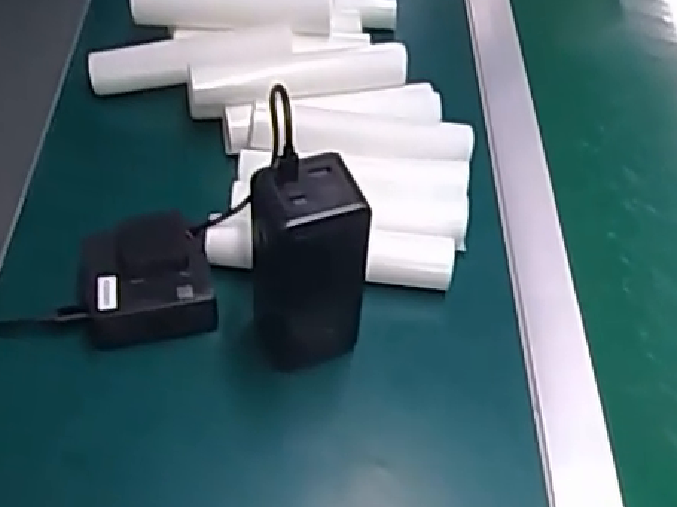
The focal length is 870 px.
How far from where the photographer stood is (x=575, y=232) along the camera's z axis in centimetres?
64.8

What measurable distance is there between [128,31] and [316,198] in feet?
1.09

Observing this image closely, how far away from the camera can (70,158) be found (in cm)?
68.1

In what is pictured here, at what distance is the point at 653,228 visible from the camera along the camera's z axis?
2.149ft

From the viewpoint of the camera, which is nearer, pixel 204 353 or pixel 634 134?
pixel 204 353

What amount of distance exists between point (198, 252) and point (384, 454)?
17.1 cm

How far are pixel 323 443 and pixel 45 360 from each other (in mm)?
182

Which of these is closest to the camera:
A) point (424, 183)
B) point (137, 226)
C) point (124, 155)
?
point (137, 226)

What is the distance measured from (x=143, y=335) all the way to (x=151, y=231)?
0.07 meters

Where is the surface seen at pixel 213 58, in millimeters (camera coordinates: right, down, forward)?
(-98, -152, 679)

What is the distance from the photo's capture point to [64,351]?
0.54m

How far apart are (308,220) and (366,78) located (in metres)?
0.25

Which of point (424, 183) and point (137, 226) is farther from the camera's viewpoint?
point (424, 183)

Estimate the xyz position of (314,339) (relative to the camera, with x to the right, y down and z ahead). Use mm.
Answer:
(-15, 53, 537)

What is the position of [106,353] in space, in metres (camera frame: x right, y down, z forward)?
(-0.146, 0.063, 0.544)

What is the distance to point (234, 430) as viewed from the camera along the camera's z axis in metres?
0.53

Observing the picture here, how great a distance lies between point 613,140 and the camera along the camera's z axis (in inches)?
28.73

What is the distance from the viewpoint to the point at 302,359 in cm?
54.0

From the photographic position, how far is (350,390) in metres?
0.55

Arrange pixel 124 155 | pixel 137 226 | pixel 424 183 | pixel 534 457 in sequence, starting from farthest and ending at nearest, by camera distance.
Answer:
pixel 124 155 → pixel 424 183 → pixel 137 226 → pixel 534 457

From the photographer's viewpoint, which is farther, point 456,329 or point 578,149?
point 578,149

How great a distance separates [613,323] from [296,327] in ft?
0.73

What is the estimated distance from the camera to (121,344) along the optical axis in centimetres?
54.3
